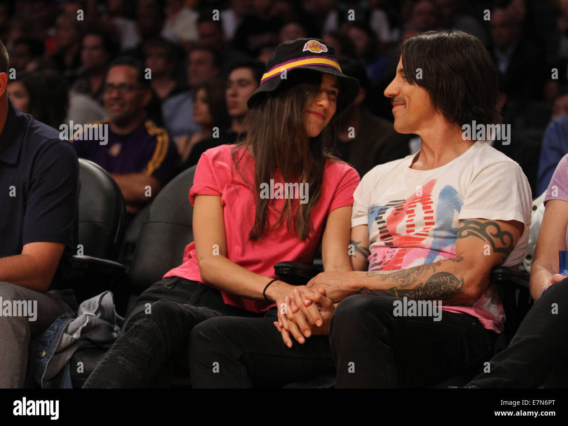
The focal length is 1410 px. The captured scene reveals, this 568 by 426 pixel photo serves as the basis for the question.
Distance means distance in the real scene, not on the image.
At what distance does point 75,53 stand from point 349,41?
11.0ft

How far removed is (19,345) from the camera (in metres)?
3.86

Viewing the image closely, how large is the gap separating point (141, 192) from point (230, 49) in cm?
423

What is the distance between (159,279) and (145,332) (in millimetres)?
1214

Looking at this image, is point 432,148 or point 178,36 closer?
point 432,148

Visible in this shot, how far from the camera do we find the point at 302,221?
442cm

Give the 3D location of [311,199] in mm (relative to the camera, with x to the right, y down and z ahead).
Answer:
(87, -42, 4516)

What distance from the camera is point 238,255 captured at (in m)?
4.43

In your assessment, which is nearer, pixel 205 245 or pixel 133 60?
pixel 205 245

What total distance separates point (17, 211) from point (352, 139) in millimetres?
2834

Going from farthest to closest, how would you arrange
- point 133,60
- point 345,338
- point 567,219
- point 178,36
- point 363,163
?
point 178,36 > point 133,60 > point 363,163 > point 567,219 > point 345,338

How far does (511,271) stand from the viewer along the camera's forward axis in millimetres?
3826

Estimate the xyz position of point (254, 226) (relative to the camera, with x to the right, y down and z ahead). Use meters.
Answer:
(-0.09, 0.04, 4.41)

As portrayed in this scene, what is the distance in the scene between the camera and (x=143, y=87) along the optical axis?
8203 mm

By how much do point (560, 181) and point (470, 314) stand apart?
62 cm

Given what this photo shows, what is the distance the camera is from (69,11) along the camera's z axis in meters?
12.5

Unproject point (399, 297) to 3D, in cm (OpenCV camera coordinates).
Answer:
(31, 23, 381)

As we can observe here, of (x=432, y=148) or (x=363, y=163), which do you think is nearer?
(x=432, y=148)

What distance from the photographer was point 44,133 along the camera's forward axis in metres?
4.62

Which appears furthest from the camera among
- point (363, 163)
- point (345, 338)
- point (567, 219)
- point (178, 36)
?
point (178, 36)

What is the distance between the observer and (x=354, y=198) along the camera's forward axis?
4629 mm

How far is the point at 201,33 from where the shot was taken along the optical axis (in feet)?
36.7

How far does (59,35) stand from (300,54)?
7557 millimetres
